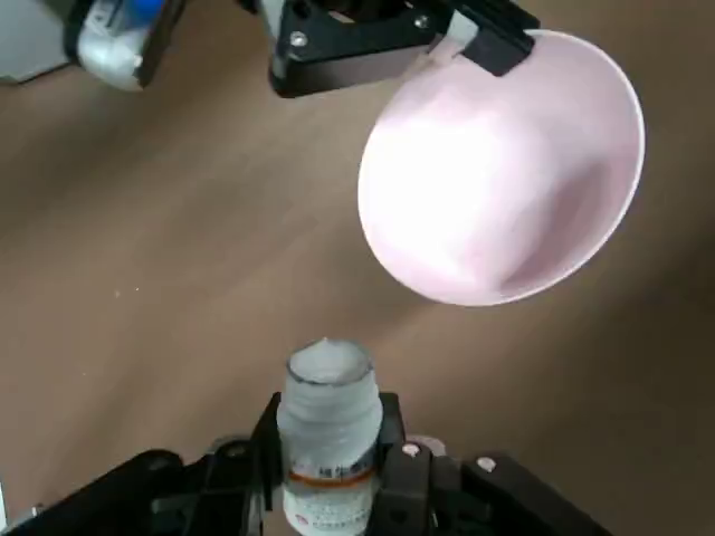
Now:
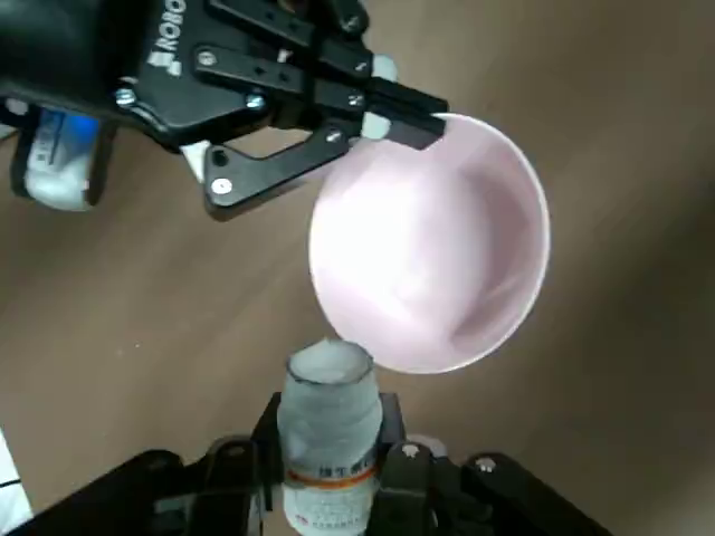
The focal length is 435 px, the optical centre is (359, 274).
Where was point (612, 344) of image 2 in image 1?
[645, 359]
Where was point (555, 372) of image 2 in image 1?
[578, 379]
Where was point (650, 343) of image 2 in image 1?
[688, 364]
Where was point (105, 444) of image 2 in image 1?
[85, 384]
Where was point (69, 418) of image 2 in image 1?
[54, 351]
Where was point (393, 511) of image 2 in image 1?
on the gripper
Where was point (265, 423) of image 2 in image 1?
on the gripper
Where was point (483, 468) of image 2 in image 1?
on the gripper
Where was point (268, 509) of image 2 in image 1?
on the gripper
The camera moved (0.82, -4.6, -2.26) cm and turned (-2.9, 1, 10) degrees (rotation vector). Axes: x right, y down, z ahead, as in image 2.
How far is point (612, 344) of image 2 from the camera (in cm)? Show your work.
In image 1: (645, 359)
Lens distortion: small
Without the rotation = (645, 359) rotated by (2.9, -1, -10) degrees = (641, 286)
Parallax in y = 286 − 344 = -58 px
Pixels from centre = 286 − 274 = 12 px
Depth = (focal length × move down − pixels from centre × move ahead) / parallax = (435 × (-4.6) − 12 × (-2.26)) / (-58) = (-2001 − (-27.12)) / (-58) = -1973.88 / (-58) = 34.0 cm
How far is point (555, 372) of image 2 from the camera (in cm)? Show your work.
In image 1: (578, 379)
Lens distortion: small
Without the rotation = (578, 379) rotated by (2.9, -1, -10) degrees = (579, 317)
Parallax in y = 317 − 372 = -55 px
Pixels from centre = 317 − 274 = 43 px
Depth = (focal length × move down − pixels from centre × move ahead) / parallax = (435 × (-4.6) − 43 × (-2.26)) / (-55) = (-2001 − (-97.18)) / (-55) = -1903.82 / (-55) = 34.6 cm
